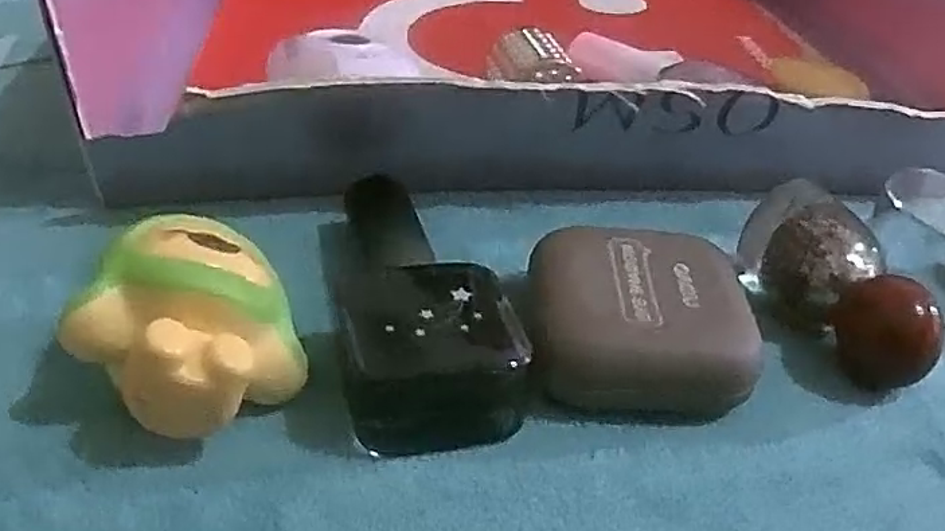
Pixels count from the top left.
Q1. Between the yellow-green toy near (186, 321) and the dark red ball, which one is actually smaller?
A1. dark red ball

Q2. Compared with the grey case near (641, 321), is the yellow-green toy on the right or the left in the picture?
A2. left

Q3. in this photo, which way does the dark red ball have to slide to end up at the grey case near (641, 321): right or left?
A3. left

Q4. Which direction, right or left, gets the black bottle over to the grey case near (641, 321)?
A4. right

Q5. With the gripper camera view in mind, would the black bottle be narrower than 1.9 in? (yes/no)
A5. yes

